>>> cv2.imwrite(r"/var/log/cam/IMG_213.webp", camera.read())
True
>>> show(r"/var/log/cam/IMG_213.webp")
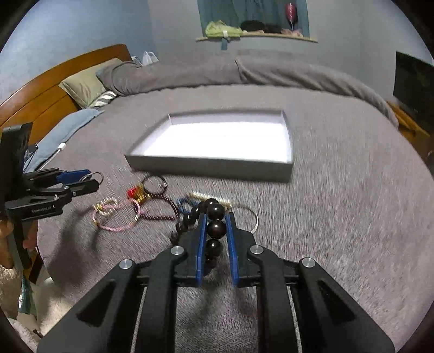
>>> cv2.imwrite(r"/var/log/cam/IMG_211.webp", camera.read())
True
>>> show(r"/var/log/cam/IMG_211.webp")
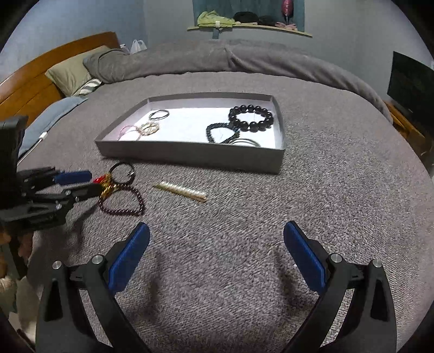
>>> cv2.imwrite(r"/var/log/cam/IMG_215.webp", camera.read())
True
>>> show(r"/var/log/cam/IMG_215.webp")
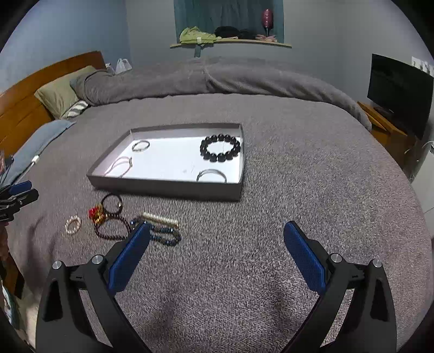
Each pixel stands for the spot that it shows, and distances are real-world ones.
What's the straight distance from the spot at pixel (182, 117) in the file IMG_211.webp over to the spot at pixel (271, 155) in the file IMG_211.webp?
about 21.2 centimetres

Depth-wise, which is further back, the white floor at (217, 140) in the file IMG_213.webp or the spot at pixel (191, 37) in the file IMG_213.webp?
the spot at pixel (191, 37) in the file IMG_213.webp

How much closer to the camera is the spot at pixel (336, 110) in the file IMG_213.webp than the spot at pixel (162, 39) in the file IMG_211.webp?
129.1 centimetres

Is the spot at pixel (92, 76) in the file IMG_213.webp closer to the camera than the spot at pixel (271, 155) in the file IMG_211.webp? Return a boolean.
false

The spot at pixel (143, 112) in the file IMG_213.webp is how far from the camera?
about 59.4 centimetres

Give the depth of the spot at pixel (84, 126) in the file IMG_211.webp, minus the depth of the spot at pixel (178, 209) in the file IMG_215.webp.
16.8 centimetres

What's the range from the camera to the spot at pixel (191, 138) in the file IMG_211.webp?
about 26.0 centimetres

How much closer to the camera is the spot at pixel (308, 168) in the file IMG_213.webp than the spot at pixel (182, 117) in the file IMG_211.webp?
8.2 centimetres

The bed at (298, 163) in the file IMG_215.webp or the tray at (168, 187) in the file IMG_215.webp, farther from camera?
the bed

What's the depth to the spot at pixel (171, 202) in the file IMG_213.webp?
about 22.6 centimetres

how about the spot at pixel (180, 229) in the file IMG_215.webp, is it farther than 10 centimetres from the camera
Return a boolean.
true

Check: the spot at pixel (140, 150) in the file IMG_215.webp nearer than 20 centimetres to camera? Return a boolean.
false

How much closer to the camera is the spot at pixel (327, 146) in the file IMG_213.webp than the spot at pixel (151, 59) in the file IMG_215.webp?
157.2 centimetres

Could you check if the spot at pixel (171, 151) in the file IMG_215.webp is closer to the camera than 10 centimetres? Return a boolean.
false

